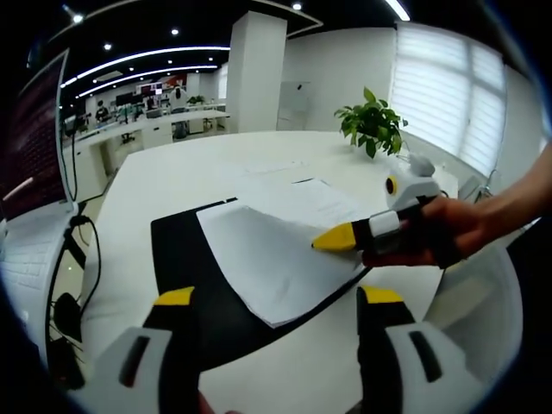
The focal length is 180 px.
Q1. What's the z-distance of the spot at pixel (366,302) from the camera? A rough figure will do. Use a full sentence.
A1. The camera sees the spot at pixel (366,302) at a depth of 8 cm.

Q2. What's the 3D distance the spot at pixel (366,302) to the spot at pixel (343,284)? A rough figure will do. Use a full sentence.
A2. From the spot at pixel (366,302) to the spot at pixel (343,284) it is 19 cm.

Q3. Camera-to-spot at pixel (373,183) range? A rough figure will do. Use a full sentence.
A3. The camera sees the spot at pixel (373,183) at a depth of 61 cm.

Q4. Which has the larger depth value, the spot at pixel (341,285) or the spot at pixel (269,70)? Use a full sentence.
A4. In terms of distance to the camera, between the spot at pixel (341,285) and the spot at pixel (269,70) the larger belongs to the spot at pixel (269,70).

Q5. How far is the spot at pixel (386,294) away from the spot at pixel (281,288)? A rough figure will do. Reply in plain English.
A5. Straight-line distance, the spot at pixel (386,294) to the spot at pixel (281,288): 19 cm.

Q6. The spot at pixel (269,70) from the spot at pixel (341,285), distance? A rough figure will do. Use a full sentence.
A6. The Euclidean distance from the spot at pixel (269,70) to the spot at pixel (341,285) measures 314 cm.

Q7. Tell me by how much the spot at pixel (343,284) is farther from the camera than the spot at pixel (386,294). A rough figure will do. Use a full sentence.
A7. In this image, the spot at pixel (343,284) is behind the spot at pixel (386,294) by roughly 17 cm.

